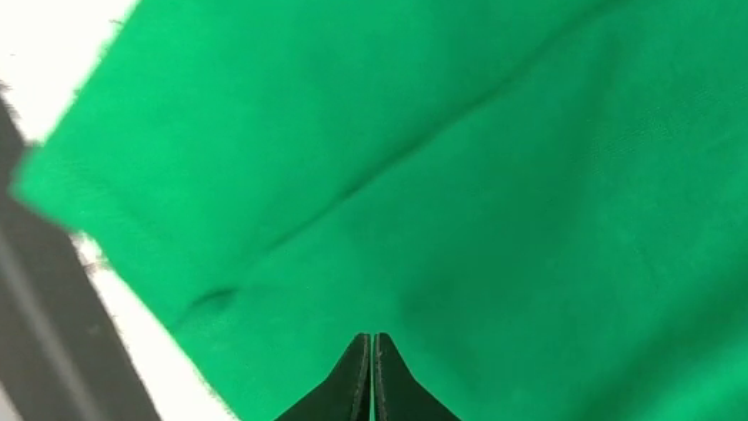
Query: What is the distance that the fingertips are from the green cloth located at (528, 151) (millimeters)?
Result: 63 millimeters
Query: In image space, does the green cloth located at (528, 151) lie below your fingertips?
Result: no
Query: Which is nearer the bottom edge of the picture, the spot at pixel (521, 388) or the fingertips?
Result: the spot at pixel (521, 388)
